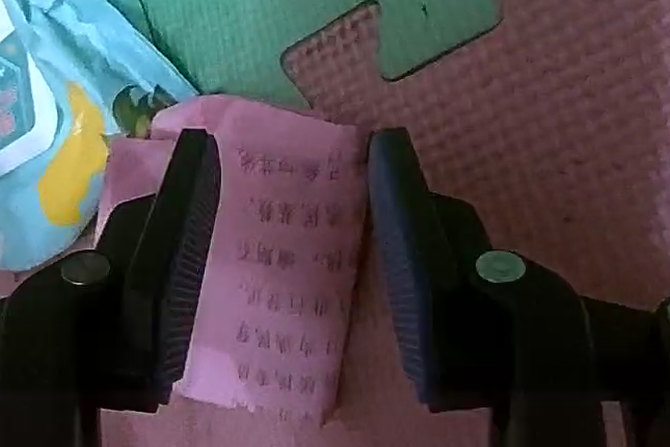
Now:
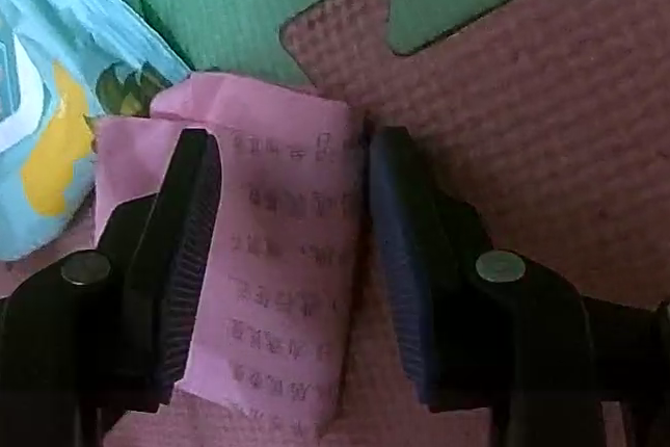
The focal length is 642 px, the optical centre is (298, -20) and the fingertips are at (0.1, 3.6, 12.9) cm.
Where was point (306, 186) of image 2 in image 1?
[308, 197]
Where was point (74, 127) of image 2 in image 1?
[90, 144]
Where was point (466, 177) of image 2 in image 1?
[449, 185]
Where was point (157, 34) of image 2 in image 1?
[166, 60]
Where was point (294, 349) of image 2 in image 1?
[305, 348]
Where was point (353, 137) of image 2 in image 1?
[356, 157]
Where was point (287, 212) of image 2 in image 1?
[292, 220]
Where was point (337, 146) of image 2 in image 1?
[342, 164]
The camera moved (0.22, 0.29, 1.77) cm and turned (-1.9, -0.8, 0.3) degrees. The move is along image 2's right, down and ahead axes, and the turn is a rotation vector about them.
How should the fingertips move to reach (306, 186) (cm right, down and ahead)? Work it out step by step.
Same point in image 1: (308, 197)
Lens distortion: too large to triangulate
Estimated depth ≈ 12.3 cm
Right of the camera ≈ 0.2 cm
Down from the camera ≈ 4.1 cm
Offset = (right, down, depth) − fingertips = (0.2, 4.1, 12.3) − (0.1, 3.6, 12.9) = (0.1, 0.5, -0.6) cm
Is that point where the fingertips would close? yes
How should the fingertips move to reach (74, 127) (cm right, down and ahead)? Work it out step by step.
Same point in image 1: (90, 144)
Lens distortion: significant, but it mostly cancels in the depth
Without the rotation = (90, 144) rotated by (1.9, 0.8, -0.3) degrees = (102, 122)
Parallax in x = 102 − 74 = 28 px
Pixels from centre = 102 − 298 = -196 px
Depth = (focal length × move right − pixels from centre × move ahead) ÷ parallax = (642 × 0.22 − (-196) × 1.77) ÷ 28 = (141.24 − (-346.92)) ÷ 28 = 488.16 ÷ 28 = 17.4 cm
Right of the camera ≈ -6.5 cm
Down from the camera ≈ 4.2 cm
Offset = (right, down, depth) − fingertips = (-6.5, 4.2, 17.4) − (0.1, 3.6, 12.9) = (-6.6, 0.6, 4.5) cm
Is that point where the fingertips would close? no
